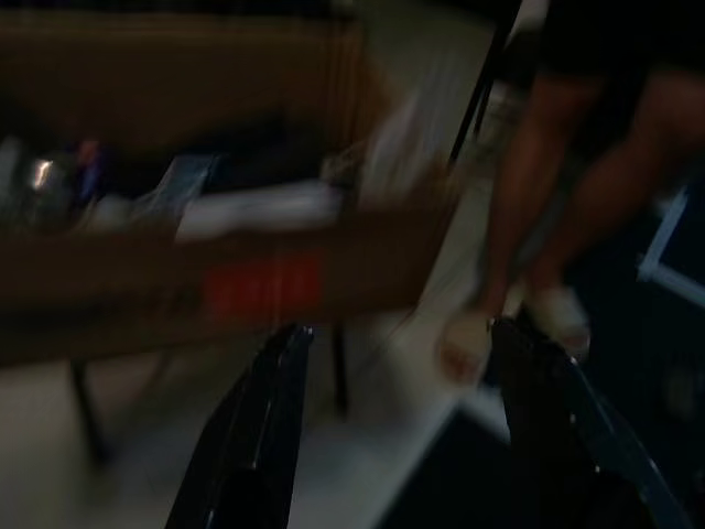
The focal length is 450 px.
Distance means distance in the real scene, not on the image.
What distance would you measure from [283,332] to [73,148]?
0.60 m

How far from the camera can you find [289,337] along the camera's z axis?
0.319 feet

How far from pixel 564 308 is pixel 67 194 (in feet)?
3.30

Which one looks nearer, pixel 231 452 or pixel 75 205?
pixel 231 452

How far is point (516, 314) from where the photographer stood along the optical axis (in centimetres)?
115.8

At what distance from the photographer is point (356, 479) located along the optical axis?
858 millimetres

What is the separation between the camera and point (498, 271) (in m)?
1.01

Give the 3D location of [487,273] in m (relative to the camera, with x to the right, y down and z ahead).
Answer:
(0.295, 0.007, 1.031)

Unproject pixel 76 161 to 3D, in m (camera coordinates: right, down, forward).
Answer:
(-0.346, -0.135, 0.542)

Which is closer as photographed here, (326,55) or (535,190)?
(326,55)

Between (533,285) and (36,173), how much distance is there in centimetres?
101.5

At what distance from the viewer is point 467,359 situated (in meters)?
0.98

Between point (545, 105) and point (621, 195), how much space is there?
0.23 metres

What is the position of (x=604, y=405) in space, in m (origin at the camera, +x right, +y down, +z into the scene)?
(0.042, 0.023, 0.077)

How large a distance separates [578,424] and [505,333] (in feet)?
0.11

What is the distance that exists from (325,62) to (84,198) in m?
0.34

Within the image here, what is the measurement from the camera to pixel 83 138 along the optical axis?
1.874 ft

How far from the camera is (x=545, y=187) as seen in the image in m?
0.93

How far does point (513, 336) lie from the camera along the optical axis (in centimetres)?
10.1

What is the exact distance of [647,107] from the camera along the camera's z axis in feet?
2.55

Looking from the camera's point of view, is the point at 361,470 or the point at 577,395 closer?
the point at 577,395

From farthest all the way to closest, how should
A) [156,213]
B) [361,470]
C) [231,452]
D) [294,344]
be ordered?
[361,470]
[156,213]
[294,344]
[231,452]

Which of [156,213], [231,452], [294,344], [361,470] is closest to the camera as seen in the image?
[231,452]
